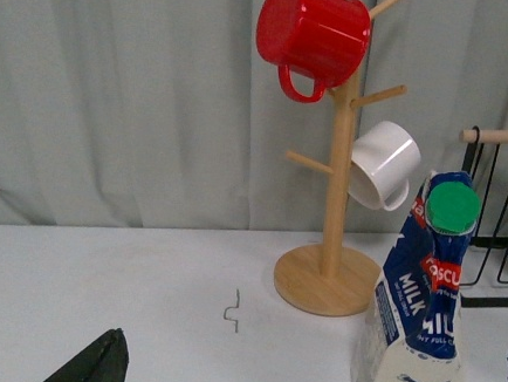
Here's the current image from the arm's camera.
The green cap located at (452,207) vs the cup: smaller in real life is the green cap.
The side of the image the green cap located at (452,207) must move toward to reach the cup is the left.
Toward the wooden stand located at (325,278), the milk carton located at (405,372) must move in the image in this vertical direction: up.
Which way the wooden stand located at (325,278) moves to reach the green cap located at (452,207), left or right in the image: right.
